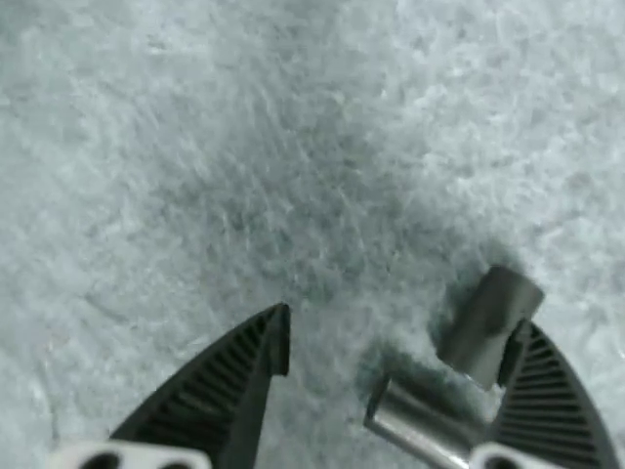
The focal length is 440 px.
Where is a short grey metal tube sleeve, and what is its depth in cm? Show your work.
Position in the image: (487, 320)
Edges: (462, 372), (518, 272)
Apparent span = √((518 − 462)² + (372 − 272)²) = 115 px
Physical span ≈ 3.4 cm
Distance = focal length × physical span / apparent span = 440 × 3.4 / 115 = 13.0 cm
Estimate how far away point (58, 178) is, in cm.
15.8
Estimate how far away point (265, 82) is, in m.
0.16
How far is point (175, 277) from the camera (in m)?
0.15
